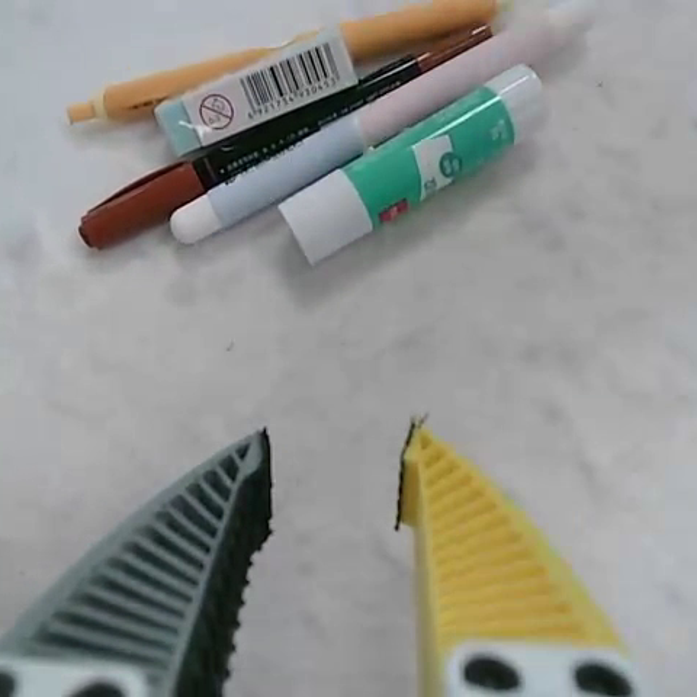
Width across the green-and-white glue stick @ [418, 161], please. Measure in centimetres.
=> roughly 1.9 cm
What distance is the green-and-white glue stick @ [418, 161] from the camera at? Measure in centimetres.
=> It's 19.1 cm away.
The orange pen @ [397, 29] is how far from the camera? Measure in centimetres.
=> Roughly 21.4 cm.
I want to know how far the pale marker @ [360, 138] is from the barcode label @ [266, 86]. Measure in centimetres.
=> Around 3.4 cm.
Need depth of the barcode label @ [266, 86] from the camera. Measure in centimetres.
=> It's roughly 20.7 cm from the lens.
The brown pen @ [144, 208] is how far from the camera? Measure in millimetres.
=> I'd say 209 mm.
